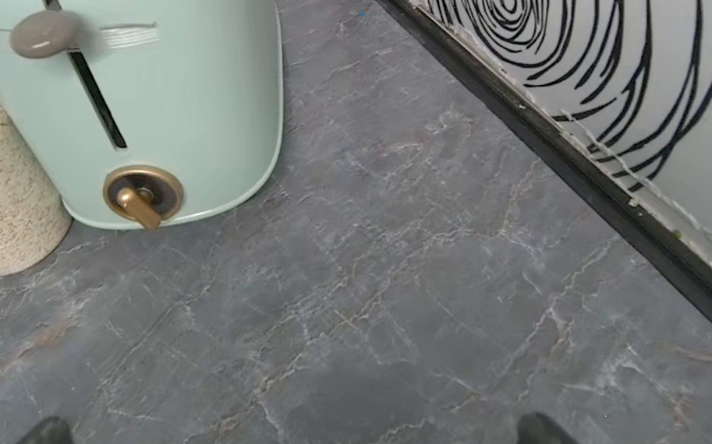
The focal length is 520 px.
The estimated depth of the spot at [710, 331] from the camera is 25 centimetres.
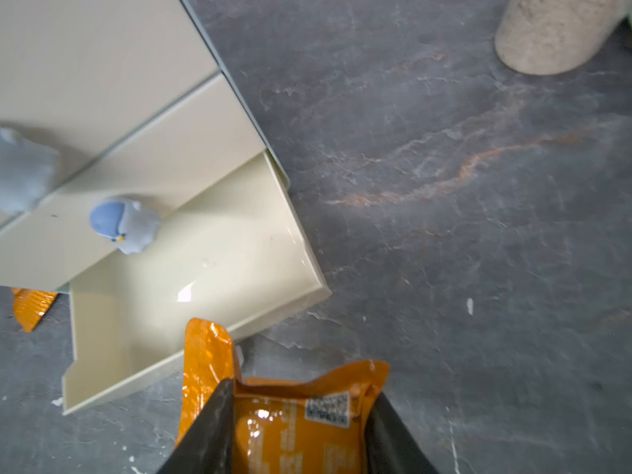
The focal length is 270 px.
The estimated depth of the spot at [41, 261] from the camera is 14 centimetres.
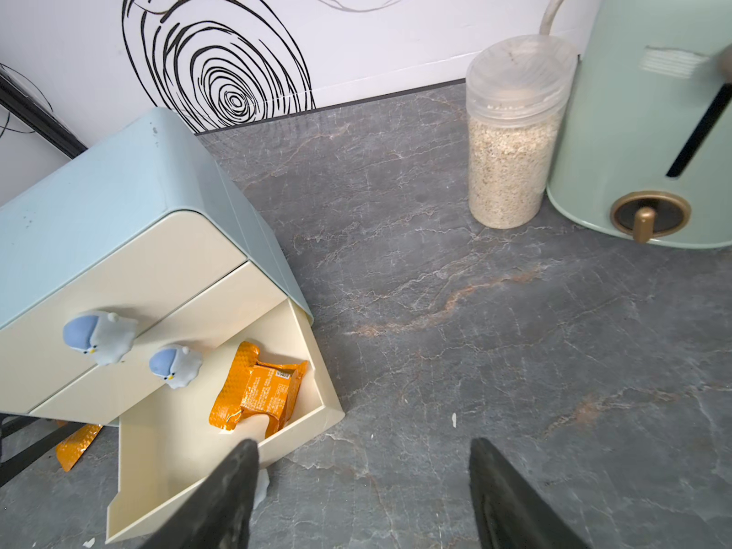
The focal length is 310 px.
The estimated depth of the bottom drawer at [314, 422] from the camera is 22 centimetres.
